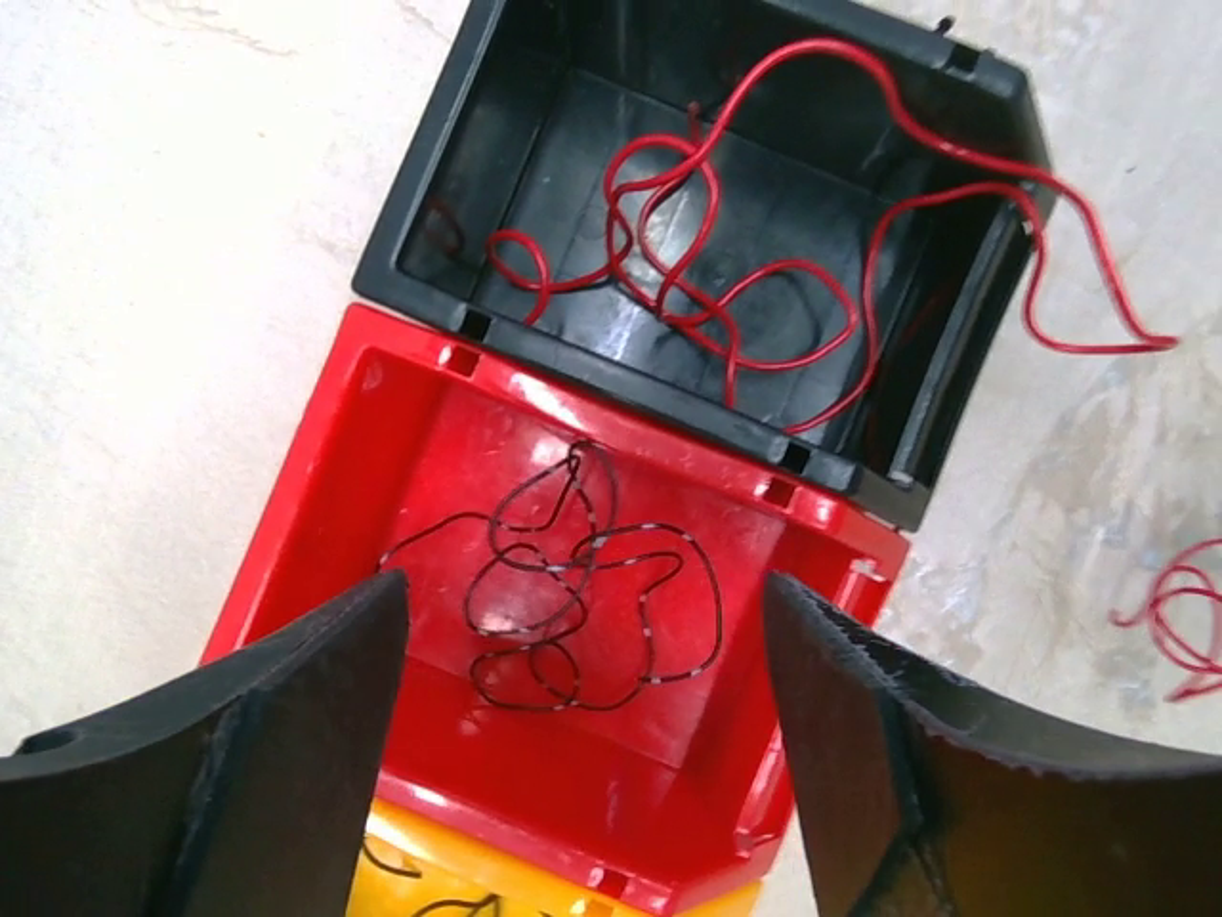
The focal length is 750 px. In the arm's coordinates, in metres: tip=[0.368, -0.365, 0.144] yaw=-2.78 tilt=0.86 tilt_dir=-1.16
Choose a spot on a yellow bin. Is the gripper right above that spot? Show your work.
Yellow bin: at (443, 864)
Going straight down, the gripper lands at: (614, 538)
Error right in the image ≈ -0.041 m
Error up in the image ≈ -0.081 m
Image right, in the arm's axes = (cos(yaw), sin(yaw)) = (cos(-2.78), sin(-2.78)) = (-0.935, -0.354)
Image up, in the arm's axes = (-sin(yaw), cos(yaw)) = (0.354, -0.935)
Move = error right * image right + error up * image up = -0.041 * (-0.935, -0.354) + (-0.081) * (0.354, -0.935) = (0.010, 0.090) m
Goal = tip + move = (0.368, -0.365) + (0.010, 0.090) = (0.378, -0.275) m
Length of the move = sqrt(0.010^2 + 0.090^2) = 0.091 m
Lined up (within 0.02 m)? 0.091 >= 0.02, so no
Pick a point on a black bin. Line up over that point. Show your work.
Black bin: at (548, 85)
Going straight down, the gripper lands at: (614, 538)
Error right in the image ≈ -0.021 m
Error up in the image ≈ 0.152 m
Image right, in the arm's axes = (cos(yaw), sin(yaw)) = (cos(-2.78), sin(-2.78)) = (-0.935, -0.354)
Image up, in the arm's axes = (-sin(yaw), cos(yaw)) = (0.354, -0.935)
Move = error right * image right + error up * image up = -0.021 * (-0.935, -0.354) + 0.152 * (0.354, -0.935) = (0.073, -0.135) m
Goal = tip + move = (0.368, -0.365) + (0.073, -0.135) = (0.441, -0.500) m
Length of the move = sqrt(0.073^2 + (-0.135)^2) = 0.153 m
Lined up before the move (within 0.02 m)? 0.153 >= 0.02, so no
